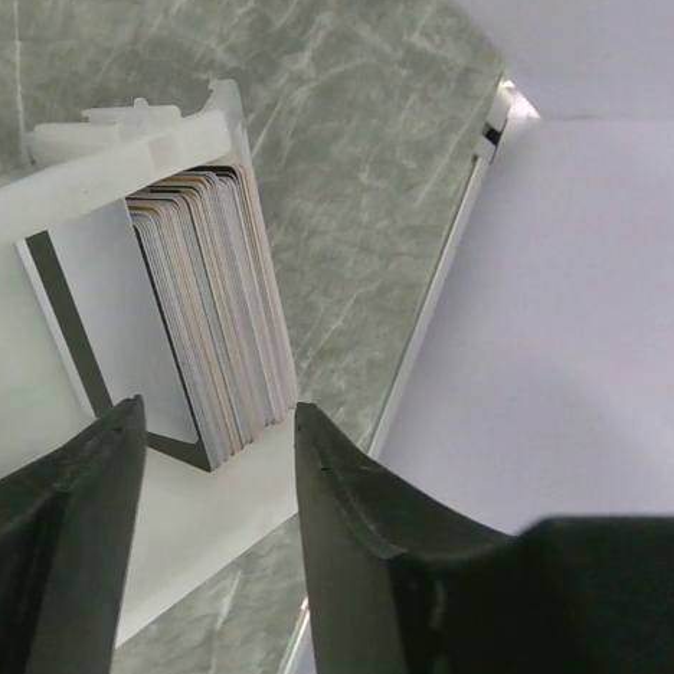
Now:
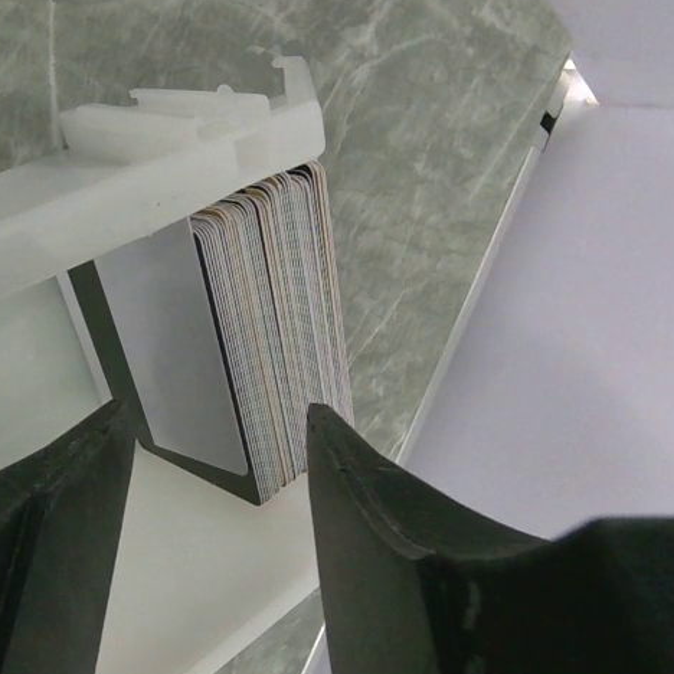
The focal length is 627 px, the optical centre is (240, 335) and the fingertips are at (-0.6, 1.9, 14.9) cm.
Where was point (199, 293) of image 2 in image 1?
[143, 281]
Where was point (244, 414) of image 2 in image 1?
[190, 388]
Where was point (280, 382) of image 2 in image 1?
[222, 361]
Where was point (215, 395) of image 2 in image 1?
[164, 371]
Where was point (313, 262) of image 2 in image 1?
[245, 254]
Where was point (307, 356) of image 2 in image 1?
[246, 340]
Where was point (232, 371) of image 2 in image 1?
[177, 352]
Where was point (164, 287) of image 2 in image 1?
[115, 278]
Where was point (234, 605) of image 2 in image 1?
[183, 555]
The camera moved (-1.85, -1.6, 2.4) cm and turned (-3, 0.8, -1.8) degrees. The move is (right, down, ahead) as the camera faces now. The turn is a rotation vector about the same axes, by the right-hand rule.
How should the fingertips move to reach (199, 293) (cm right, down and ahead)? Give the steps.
Match in image 1: (143, 281)
Lens distortion: small
Corrected for the turn = (143, 281) rotated by (3, -0.8, 1.8) degrees = (136, 244)
Disparity in x = 136 - 199 = -63 px
Pixels from centre = 136 - 240 = -104 px
Depth = (focal length × move right - pixels from centre × move ahead) / disparity = (627 × (-1.85) - (-104) × 2.4) / (-63) = (-1159.95 - (-249.6)) / (-63) = -910.35 / (-63) = 14.5 cm
Right of the camera = (x - centre x) × depth / focal length = (199 - 240) × 14.5 / 627 = -0.9 cm
Down from the camera = (y - centre y) × depth / focal length = (293 - 335) × 14.5 / 627 = -1.0 cm
Offset = (right, down, depth) - fingertips = (-0.9, -1.0, 14.5) - (-0.6, 1.9, 14.9) = (-0.3, -2.9, -0.4) cm
Between the fingers? no
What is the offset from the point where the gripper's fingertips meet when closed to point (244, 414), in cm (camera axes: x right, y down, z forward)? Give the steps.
Match in image 1: (190, 388)
Lens distortion: small
Corrected for the turn = (190, 388) rotated by (3, -0.8, 1.8) degrees = (180, 353)
Disparity in x = 180 - 244 = -64 px
Pixels from centre = 180 - 240 = -60 px
Depth = (focal length × move right - pixels from centre × move ahead) / disparity = (627 × (-1.85) - (-60) × 2.4) / (-64) = (-1159.95 - (-144)) / (-64) = -1015.95 / (-64) = 15.9 cm
Right of the camera = (x - centre x) × depth / focal length = (244 - 240) × 15.9 / 627 = 0.1 cm
Down from the camera = (y - centre y) × depth / focal length = (414 - 335) × 15.9 / 627 = 2.0 cm
Offset = (right, down, depth) - fingertips = (0.1, 2.0, 15.9) - (-0.6, 1.9, 14.9) = (0.7, 0.1, 1.0) cm
Between the fingers? maybe
